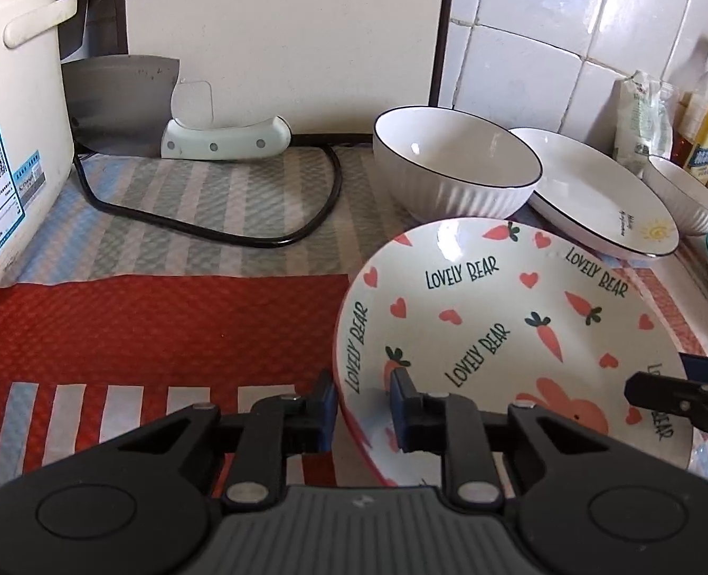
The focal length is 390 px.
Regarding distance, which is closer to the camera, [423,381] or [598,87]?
[423,381]

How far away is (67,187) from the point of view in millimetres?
260

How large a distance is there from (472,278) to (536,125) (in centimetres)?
30.2

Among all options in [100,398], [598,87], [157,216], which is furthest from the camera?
[598,87]

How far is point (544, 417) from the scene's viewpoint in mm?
86

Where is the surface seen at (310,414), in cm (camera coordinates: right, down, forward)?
(-1.2, 3.5, 10.5)

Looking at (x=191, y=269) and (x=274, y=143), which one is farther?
(x=274, y=143)

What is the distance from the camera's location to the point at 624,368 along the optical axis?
0.612 feet

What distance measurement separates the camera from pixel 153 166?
0.286 meters

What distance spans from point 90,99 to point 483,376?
36.9 centimetres

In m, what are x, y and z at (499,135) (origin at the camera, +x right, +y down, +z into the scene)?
(0.114, -0.120, 0.279)

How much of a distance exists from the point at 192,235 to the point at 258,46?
16.4cm

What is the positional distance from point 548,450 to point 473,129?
0.275m

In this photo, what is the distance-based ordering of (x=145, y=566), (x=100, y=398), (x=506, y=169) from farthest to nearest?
1. (x=506, y=169)
2. (x=100, y=398)
3. (x=145, y=566)

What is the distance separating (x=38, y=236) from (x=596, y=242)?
417mm

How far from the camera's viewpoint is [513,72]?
1.153 feet

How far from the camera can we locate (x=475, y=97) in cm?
37.2

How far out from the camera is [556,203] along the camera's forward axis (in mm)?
318

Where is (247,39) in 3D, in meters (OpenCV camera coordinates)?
(-0.086, -0.197, 0.260)

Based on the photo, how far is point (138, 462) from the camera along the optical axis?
0.208 feet

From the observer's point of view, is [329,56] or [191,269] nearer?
[191,269]

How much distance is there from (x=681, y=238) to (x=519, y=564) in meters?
0.476

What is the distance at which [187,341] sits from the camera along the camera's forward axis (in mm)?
187
